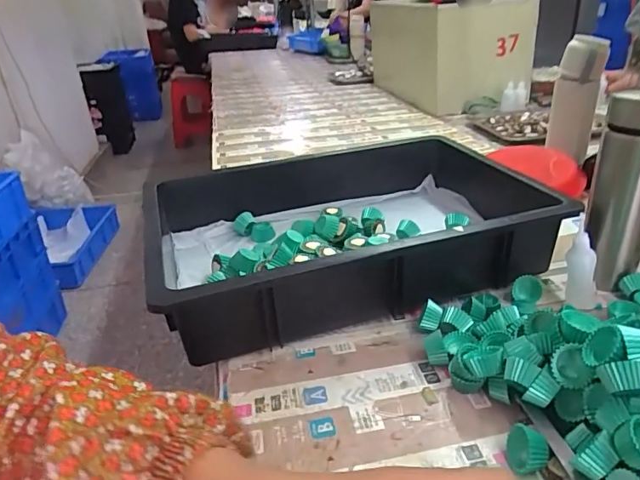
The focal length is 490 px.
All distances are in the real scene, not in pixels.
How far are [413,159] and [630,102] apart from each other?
331mm

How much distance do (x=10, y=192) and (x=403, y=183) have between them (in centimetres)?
144.5

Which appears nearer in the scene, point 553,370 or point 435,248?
point 553,370

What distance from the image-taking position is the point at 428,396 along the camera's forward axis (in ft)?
1.357

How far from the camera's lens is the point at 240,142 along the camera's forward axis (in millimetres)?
1216

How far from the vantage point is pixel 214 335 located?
438 mm

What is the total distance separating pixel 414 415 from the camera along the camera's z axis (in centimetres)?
39.8

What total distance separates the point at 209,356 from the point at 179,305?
0.241 ft

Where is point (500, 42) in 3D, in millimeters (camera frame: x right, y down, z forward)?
(519, -564, 1370)

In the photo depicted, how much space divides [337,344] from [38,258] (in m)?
1.580

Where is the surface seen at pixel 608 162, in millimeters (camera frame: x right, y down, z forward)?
(298, -80, 487)

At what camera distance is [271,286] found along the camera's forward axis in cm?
42.3

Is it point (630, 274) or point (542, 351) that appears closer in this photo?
point (542, 351)

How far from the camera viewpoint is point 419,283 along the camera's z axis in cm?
49.3

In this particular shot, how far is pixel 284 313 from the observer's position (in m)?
0.453

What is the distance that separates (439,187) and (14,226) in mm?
1454

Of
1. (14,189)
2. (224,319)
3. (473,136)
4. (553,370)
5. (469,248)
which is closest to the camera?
(553,370)

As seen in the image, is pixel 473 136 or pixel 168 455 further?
pixel 473 136

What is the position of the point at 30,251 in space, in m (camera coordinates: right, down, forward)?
(-0.957, 0.038, 1.684)

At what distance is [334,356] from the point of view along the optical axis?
0.469m

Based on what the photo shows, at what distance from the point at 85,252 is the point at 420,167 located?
85.45 inches

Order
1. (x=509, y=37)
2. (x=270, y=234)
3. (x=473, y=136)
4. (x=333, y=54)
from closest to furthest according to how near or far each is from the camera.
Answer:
(x=270, y=234), (x=473, y=136), (x=509, y=37), (x=333, y=54)

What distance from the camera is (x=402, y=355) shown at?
462 mm
